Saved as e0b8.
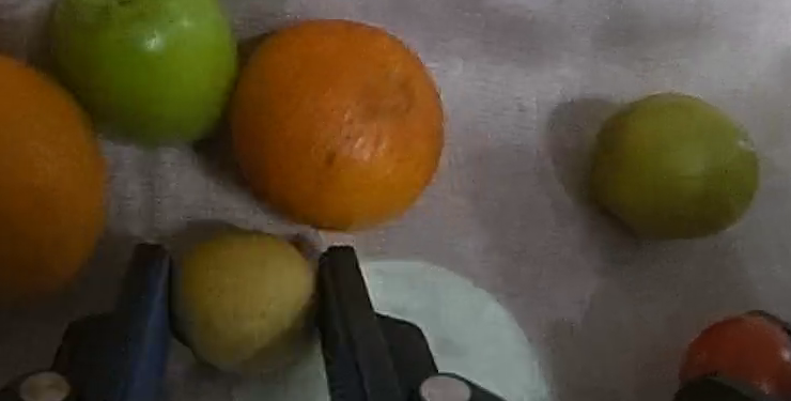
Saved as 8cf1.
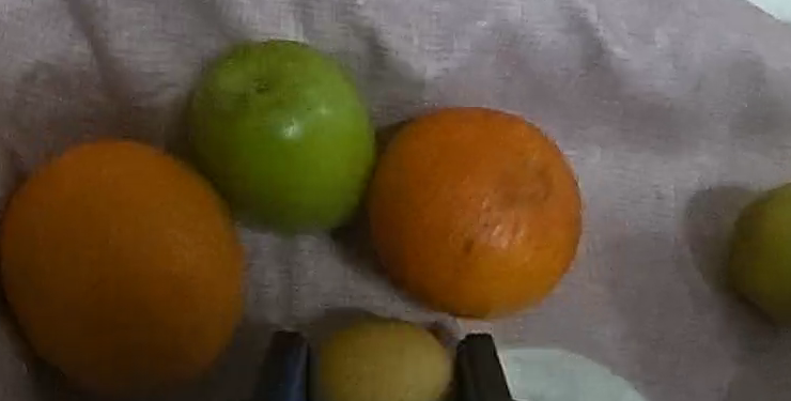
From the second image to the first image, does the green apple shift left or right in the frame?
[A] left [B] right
A
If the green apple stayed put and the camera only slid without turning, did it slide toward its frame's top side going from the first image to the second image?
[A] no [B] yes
B
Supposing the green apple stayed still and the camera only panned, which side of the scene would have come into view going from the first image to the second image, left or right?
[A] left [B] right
A
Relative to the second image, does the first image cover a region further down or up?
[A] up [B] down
B
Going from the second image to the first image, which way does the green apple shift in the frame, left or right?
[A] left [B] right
A
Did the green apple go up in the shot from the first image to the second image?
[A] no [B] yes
A
